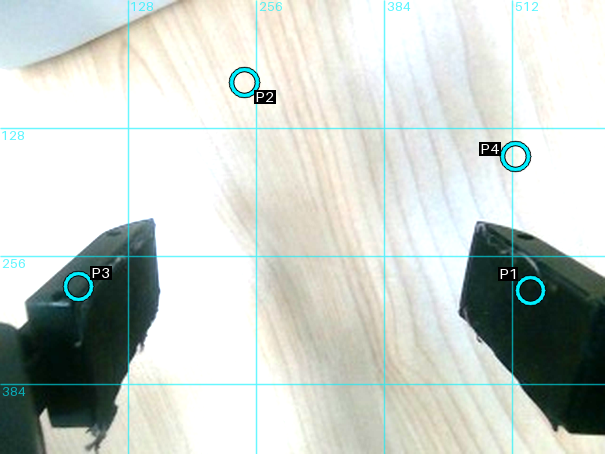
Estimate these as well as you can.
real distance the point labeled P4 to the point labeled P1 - 9cm
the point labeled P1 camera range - 8cm
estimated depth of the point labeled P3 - 6cm
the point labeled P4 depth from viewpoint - 15cm
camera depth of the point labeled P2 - 14cm
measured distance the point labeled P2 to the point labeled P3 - 10cm
